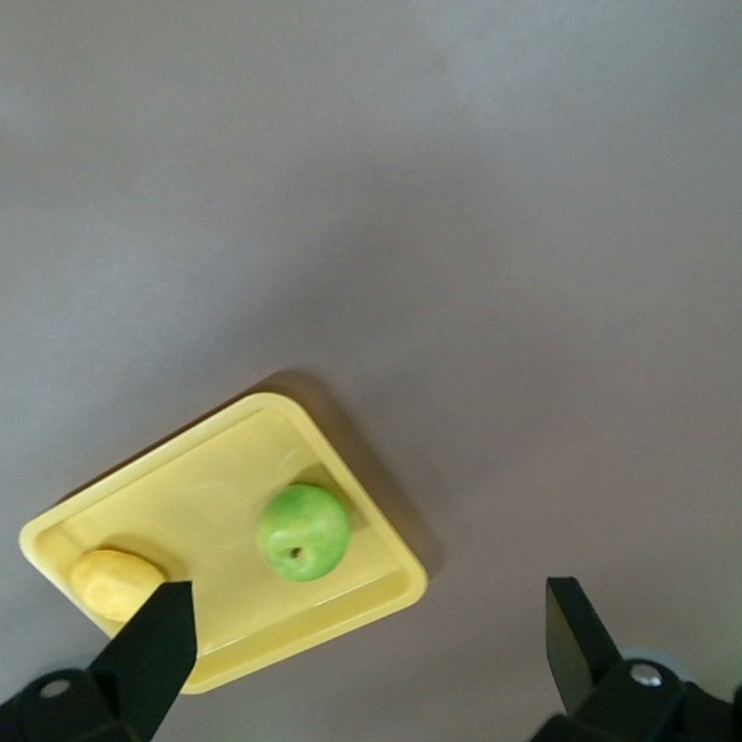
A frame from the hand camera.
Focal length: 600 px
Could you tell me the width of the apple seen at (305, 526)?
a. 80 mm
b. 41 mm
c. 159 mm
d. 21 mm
a
